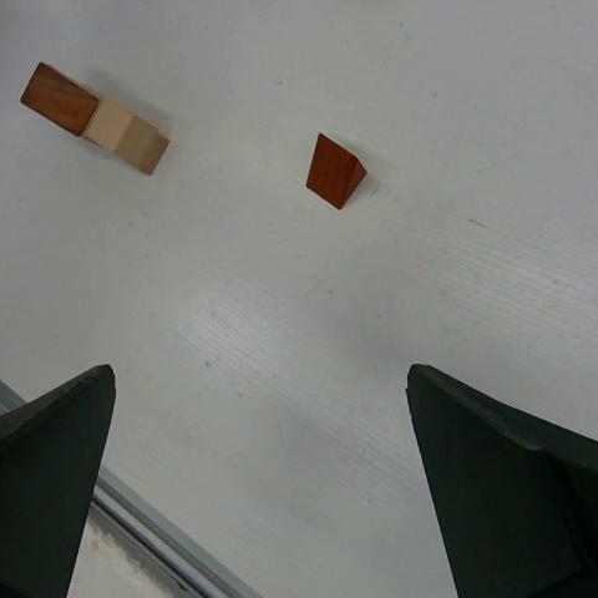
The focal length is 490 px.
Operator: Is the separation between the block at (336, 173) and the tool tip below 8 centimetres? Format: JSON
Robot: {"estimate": false}
